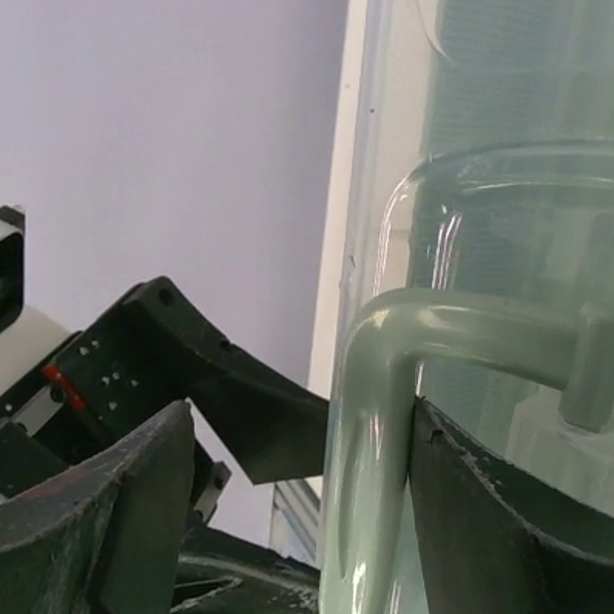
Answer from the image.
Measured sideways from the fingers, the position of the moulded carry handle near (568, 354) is 2.1 inches right.
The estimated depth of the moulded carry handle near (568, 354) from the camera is 4.7 inches.
